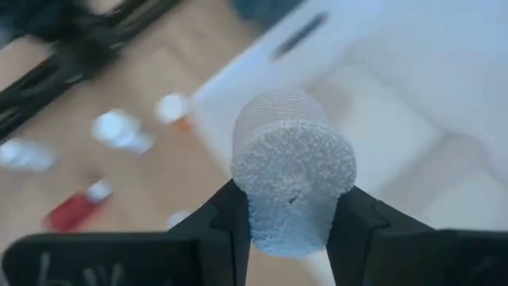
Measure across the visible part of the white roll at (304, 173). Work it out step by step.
True size ≈ 4.0 cm
Opposite edges: (232, 173), (355, 173)
Apparent size = 355 − 232 = 123 px
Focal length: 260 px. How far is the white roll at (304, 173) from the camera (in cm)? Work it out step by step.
Distance = focal length × true size ÷ apparent size = 260 × 4.0 ÷ 123 = 8.5 cm
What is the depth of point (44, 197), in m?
0.45
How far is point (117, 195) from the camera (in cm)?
43.5
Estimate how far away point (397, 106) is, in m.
0.42
